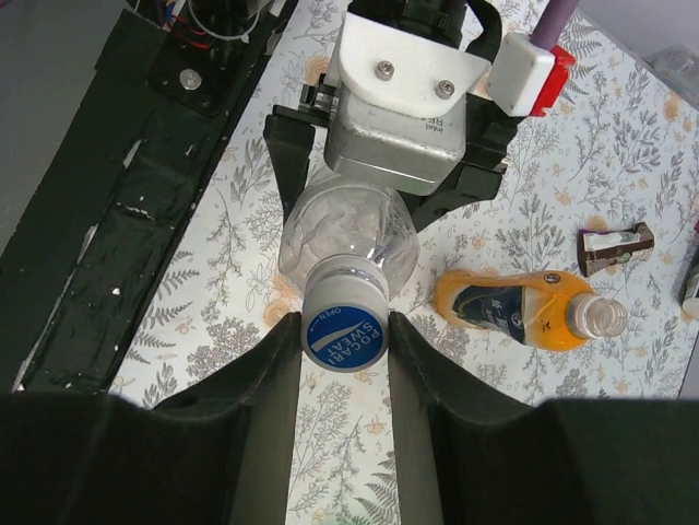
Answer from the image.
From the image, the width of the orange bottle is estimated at 6.1 cm.
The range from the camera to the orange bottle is 34.5 cm.
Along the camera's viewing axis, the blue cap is 13.1 cm out.
